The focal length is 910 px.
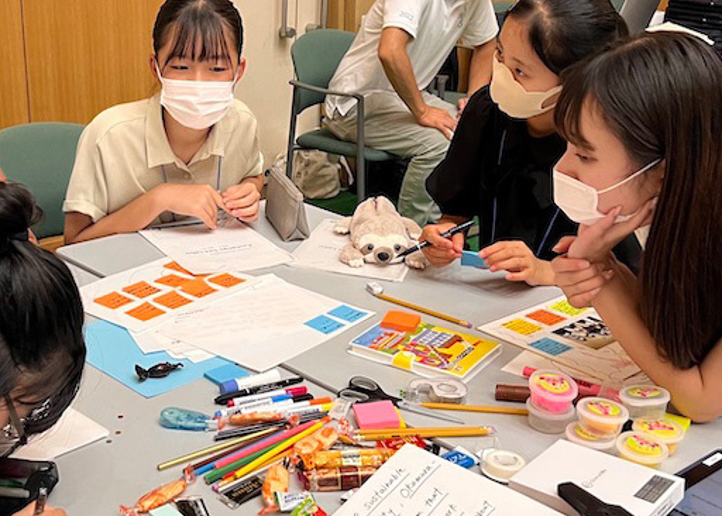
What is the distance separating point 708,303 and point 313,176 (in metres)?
3.16

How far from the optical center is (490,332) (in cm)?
166

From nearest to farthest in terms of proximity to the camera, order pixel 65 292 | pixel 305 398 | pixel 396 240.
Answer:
pixel 65 292, pixel 305 398, pixel 396 240

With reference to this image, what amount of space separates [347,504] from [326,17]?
401cm

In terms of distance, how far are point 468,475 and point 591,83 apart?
0.62 metres

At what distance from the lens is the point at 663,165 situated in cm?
141

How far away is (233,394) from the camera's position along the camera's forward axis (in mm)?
1372

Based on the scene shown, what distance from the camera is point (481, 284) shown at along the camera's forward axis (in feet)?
6.22

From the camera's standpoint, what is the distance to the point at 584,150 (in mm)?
1466

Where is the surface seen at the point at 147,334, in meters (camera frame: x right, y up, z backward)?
(-0.38, -0.13, -1.57)

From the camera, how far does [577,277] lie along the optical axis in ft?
5.03

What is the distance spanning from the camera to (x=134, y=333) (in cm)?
157

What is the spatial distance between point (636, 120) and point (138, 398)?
33.3 inches

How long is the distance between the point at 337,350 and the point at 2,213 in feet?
2.45

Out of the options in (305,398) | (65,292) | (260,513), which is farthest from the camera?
(305,398)

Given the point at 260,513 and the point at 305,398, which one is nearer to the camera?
the point at 260,513

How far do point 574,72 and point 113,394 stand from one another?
0.88 metres

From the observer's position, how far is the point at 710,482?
48.6 inches

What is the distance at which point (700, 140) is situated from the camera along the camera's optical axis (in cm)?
137

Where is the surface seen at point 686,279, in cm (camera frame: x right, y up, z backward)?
(47, -3, -140)

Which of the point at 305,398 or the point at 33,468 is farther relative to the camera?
the point at 305,398

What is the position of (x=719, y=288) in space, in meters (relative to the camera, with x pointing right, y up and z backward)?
(0.52, -0.05, -1.41)

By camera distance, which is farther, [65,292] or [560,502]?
[560,502]
